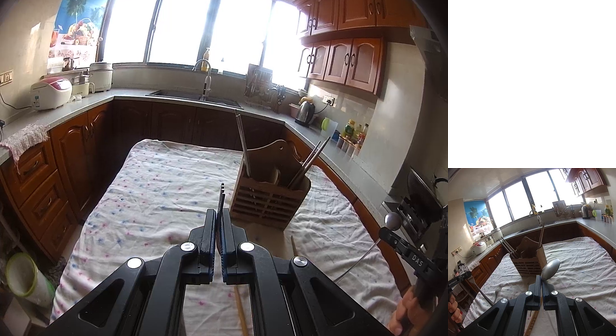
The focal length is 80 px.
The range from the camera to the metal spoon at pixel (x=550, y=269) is 0.11 meters.
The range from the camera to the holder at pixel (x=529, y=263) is 0.33 meters.
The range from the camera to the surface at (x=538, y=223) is 1.79 meters.
